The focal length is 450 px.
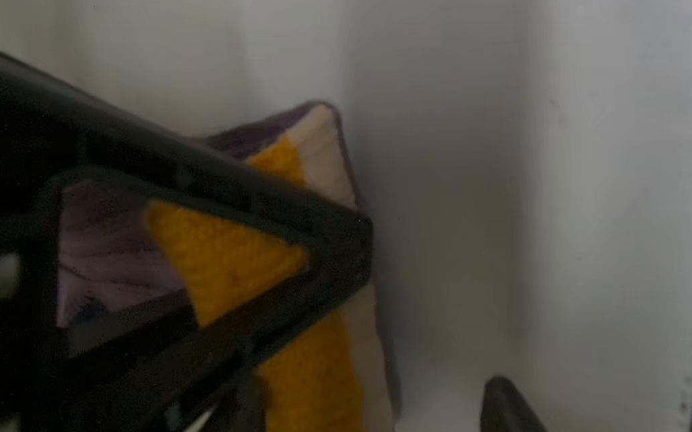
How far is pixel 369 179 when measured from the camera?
110 mm

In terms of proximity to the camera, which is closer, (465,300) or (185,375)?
(185,375)

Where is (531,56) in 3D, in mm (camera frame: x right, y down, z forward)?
(36, -29, 81)

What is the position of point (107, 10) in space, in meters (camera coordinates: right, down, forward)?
(-0.072, -0.059, 0.134)

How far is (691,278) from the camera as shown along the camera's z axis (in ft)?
0.272

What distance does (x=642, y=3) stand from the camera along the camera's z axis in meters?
0.069

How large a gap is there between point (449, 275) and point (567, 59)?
0.174 ft

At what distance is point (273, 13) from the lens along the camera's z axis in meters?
0.105

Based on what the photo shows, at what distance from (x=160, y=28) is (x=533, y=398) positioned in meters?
0.133

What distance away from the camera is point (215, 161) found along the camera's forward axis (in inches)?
2.88

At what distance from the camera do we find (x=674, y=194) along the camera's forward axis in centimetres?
7.8

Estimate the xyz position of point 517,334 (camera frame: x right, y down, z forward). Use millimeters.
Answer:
(40, 25, 106)

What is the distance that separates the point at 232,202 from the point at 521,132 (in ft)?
0.187

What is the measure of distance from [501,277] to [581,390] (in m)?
0.029

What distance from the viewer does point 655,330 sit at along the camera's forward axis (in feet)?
0.295

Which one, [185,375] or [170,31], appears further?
[170,31]

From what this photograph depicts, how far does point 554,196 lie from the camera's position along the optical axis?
89 millimetres

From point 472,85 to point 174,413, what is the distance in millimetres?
76

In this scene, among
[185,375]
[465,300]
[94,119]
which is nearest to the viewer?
[94,119]

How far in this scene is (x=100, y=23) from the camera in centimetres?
13.8

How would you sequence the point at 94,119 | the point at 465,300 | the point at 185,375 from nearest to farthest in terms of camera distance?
the point at 94,119
the point at 185,375
the point at 465,300

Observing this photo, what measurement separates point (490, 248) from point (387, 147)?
3.1 centimetres

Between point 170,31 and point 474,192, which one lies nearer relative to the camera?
point 474,192
